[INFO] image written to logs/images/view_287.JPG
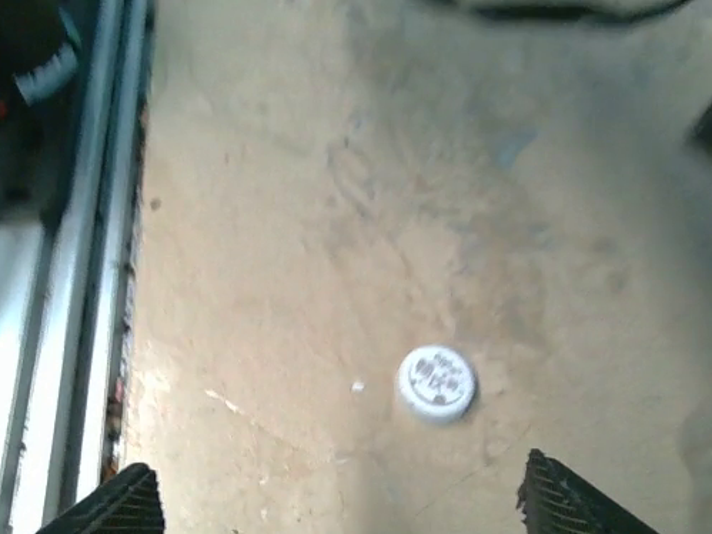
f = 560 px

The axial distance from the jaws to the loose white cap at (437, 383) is 11 centimetres.
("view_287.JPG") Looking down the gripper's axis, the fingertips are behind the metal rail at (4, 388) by 11 centimetres.
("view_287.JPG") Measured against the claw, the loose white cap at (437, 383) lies right.
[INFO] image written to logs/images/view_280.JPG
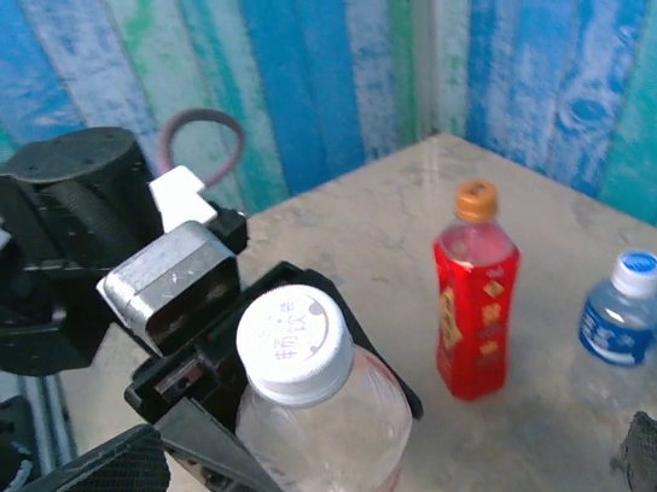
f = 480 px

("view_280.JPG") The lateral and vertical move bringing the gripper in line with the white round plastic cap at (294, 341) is 3 centimetres left and 0 centimetres up.
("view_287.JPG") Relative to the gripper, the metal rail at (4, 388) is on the left.
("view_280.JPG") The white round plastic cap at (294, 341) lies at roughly 13 centimetres from the camera.
